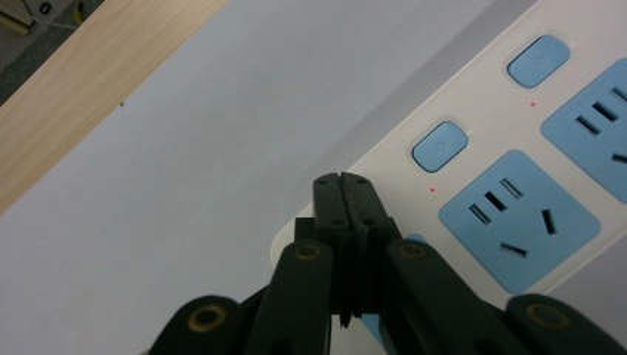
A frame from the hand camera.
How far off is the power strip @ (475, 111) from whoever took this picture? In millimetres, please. It's 109 millimetres away.
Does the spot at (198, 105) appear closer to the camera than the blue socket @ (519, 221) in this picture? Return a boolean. False
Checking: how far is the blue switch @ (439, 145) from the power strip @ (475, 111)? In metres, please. roughly 0.016 metres
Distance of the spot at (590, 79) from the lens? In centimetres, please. Approximately 10.1 centimetres.
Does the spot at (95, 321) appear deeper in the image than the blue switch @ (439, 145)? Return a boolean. True
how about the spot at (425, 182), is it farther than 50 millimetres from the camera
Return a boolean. True
